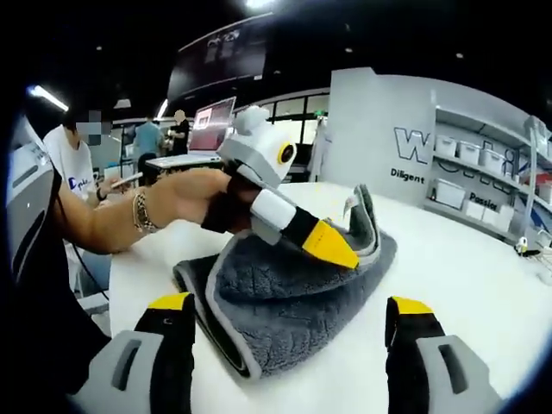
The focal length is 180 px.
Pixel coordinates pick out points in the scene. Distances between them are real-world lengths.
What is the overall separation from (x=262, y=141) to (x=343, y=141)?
286.0 cm

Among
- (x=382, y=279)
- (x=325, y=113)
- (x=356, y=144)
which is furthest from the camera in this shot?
(x=325, y=113)

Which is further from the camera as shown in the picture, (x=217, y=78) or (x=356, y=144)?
(x=356, y=144)

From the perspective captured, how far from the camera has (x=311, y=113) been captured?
3.570 metres

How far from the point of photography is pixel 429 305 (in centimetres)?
17.5

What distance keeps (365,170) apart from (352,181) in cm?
27.9

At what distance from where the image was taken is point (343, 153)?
2.683 meters

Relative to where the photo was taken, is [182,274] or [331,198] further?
[331,198]

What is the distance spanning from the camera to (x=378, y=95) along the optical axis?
6.925 ft

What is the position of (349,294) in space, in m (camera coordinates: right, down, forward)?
(0.070, 0.088, 0.177)

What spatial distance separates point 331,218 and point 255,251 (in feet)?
1.213

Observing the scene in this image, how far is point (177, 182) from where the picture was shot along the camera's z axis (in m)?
0.177

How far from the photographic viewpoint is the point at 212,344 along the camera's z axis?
124 mm

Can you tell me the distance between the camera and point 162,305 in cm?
7.4

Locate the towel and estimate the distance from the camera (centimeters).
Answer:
(285, 302), 15.9 centimeters

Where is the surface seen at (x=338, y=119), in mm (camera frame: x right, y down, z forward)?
(860, -1553, 2600)

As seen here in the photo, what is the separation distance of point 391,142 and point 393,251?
8.610ft

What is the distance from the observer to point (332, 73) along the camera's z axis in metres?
2.414
